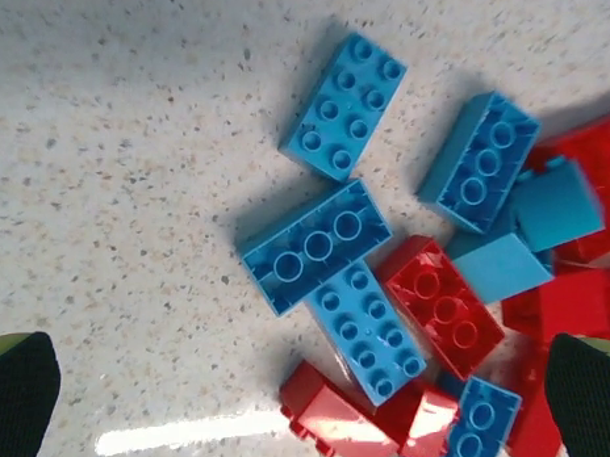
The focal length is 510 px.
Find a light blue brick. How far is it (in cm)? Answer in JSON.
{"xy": [351, 306], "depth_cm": 23.0}
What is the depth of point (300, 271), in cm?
22.2
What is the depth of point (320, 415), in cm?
21.4
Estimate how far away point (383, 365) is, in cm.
23.4
